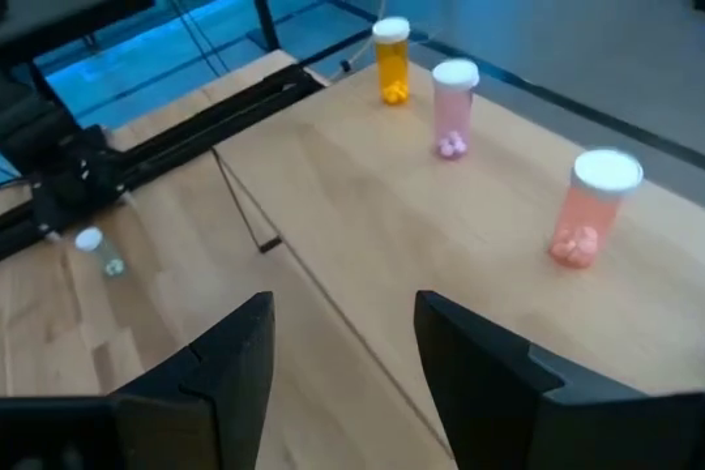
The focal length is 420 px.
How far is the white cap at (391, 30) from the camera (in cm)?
29.5
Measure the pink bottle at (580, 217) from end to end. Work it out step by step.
Actual span ~ 6.3 cm
Edges: (555, 261), (619, 151)
Span in the image = sqrt((619 - 555)**2 + (261 - 151)**2) = 127 px
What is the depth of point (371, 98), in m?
0.36
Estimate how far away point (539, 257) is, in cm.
22.9
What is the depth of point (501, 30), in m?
2.21
